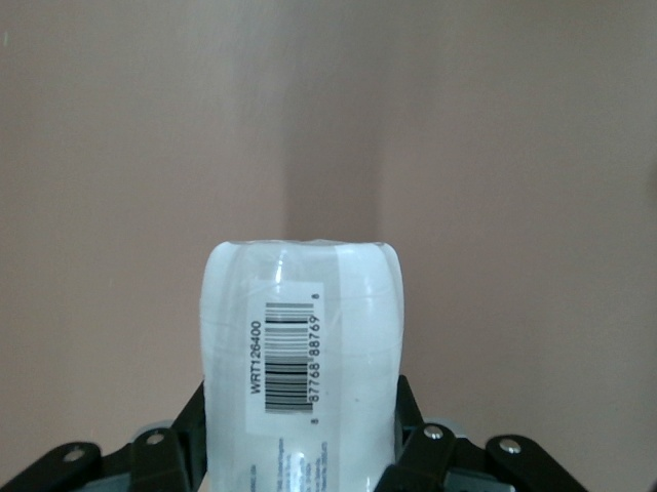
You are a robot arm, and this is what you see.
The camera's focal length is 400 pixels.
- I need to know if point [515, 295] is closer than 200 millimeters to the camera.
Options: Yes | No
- No
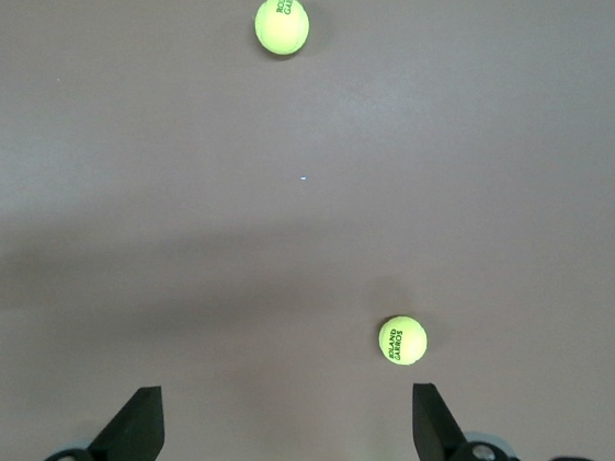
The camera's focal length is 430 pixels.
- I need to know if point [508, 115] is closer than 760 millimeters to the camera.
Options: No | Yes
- Yes
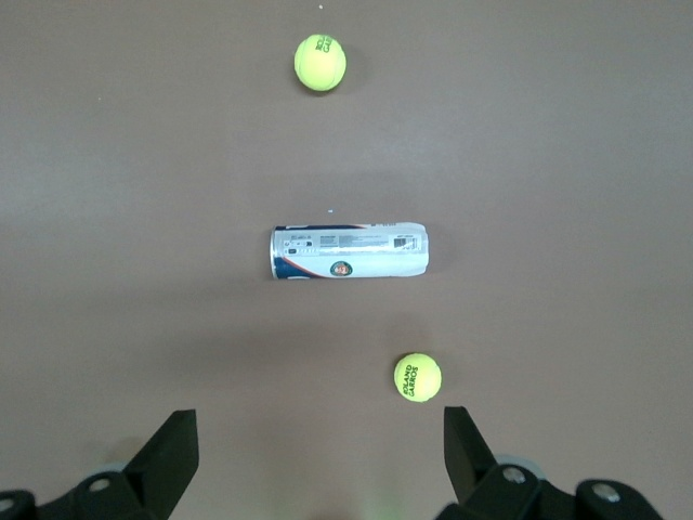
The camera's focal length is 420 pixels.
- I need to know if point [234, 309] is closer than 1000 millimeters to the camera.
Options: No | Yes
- Yes
